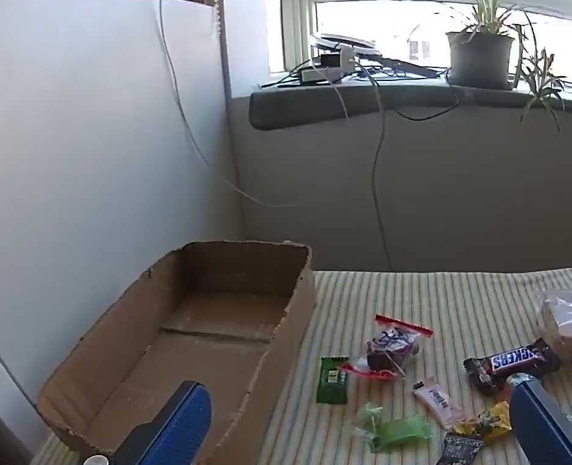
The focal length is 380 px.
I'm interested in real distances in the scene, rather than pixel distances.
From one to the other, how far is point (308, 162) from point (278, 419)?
55.7 cm

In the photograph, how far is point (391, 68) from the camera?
98.0cm

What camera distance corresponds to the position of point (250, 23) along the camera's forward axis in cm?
79.4

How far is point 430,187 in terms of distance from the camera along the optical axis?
2.277ft

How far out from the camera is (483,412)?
0.224m

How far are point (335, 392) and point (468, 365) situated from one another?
0.113 m

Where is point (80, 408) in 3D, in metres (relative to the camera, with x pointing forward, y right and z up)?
(0.262, -0.183, -0.138)

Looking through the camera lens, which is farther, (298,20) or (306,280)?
(298,20)

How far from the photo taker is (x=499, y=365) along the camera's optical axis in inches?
9.86

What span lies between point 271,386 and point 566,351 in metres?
0.246

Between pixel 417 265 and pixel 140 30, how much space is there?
0.681 m

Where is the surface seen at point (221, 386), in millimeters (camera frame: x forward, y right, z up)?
(298, -58, -127)

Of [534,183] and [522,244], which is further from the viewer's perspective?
[522,244]

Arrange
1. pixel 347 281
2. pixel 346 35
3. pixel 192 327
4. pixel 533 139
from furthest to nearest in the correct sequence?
pixel 346 35
pixel 533 139
pixel 347 281
pixel 192 327

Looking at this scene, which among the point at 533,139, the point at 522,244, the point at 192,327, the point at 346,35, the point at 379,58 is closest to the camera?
the point at 192,327

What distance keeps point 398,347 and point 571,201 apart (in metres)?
0.634

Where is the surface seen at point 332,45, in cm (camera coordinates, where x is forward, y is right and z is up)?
(105.6, 11.8, 57.6)

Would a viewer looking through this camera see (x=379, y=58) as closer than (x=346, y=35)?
Yes

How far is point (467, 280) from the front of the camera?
385 mm

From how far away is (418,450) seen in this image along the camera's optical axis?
21.7 cm

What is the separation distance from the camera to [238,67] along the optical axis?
75.6 cm

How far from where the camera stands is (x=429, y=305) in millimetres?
359

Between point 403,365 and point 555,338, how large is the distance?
0.447 ft
